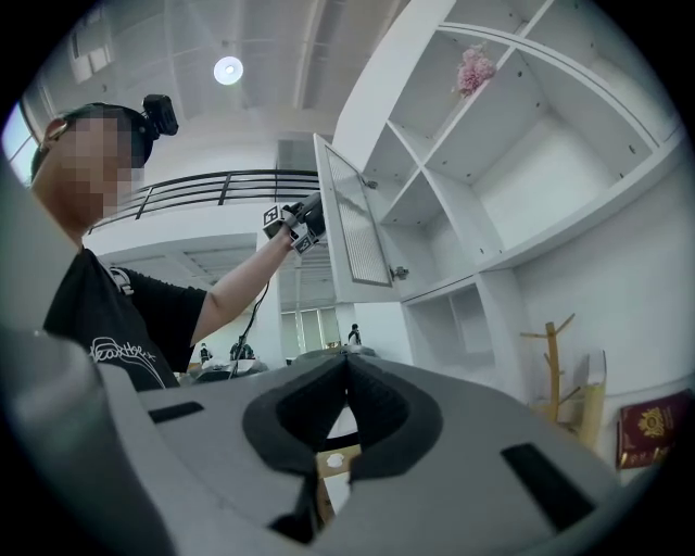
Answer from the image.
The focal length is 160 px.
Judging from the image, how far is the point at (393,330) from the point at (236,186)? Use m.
2.86 metres
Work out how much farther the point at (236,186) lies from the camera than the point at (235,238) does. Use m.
0.39 metres
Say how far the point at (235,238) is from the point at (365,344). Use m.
1.85 metres
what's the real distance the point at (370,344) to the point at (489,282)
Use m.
1.24 metres
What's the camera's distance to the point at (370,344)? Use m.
1.37 metres
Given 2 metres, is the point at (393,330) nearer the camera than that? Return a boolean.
true
